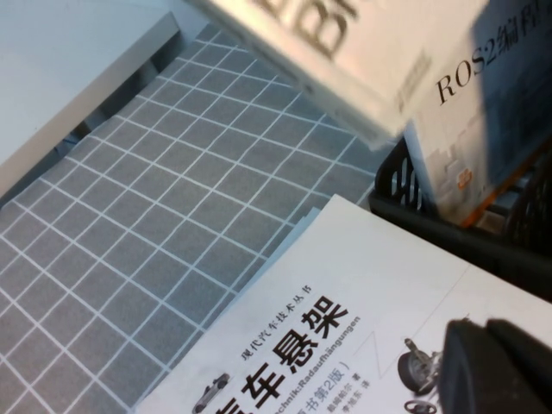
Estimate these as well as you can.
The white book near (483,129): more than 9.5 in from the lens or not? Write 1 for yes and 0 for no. 1
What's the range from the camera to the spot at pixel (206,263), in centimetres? Around 47.2 cm.
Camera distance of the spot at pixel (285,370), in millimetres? Around 313 mm.
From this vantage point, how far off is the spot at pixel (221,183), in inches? Around 20.9 in.
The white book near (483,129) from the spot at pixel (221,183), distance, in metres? Around 0.260 m.
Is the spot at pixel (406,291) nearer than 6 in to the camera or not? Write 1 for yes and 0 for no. 0
